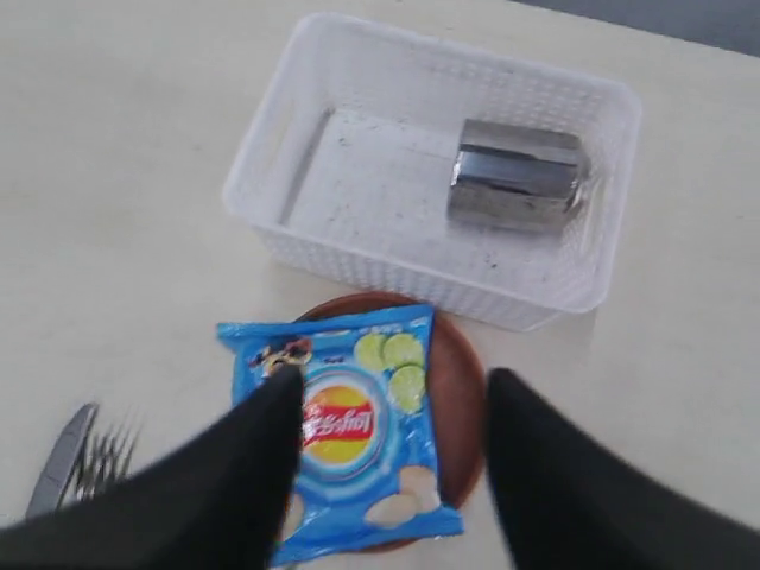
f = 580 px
Sweeping left in the camera image, does the gripper travel away from or toward the knife near (54,480)?
(A) toward (B) away from
Answer: A
Would the test x < width / 2 evaluate to true for the knife near (54,480)?
(A) yes (B) no
Answer: A
